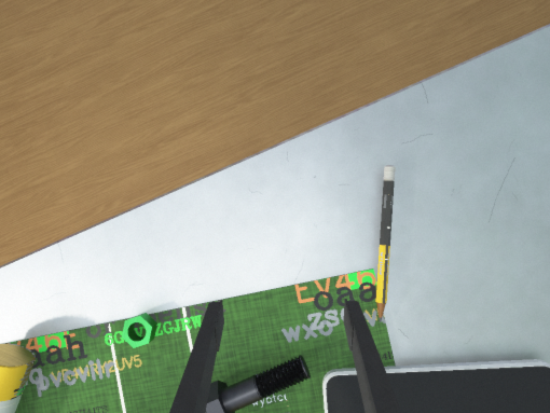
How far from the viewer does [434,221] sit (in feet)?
0.88

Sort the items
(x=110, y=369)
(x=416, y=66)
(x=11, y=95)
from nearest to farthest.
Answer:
(x=110, y=369) < (x=416, y=66) < (x=11, y=95)

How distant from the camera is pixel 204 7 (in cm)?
91.1

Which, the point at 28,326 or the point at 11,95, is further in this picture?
the point at 11,95

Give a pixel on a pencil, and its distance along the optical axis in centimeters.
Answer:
[385, 238], 26.2 centimeters

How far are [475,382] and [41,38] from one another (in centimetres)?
108.8

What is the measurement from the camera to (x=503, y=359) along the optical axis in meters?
0.26

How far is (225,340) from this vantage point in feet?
0.90

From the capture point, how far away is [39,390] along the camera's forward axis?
28.2cm

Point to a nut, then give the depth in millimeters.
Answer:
(131, 333), 273 millimeters

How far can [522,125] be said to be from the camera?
0.27 metres

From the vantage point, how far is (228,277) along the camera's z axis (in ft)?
0.91

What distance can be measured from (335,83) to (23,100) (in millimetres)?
728

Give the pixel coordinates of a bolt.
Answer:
(256,387)

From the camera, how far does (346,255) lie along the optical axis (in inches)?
10.73

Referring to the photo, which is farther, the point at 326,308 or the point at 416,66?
the point at 416,66

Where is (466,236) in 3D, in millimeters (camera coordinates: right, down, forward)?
(129, 20, 267)

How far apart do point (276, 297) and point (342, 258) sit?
52mm

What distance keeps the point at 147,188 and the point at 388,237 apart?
73.9 cm

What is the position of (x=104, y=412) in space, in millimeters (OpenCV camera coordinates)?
(-119, 144, 278)
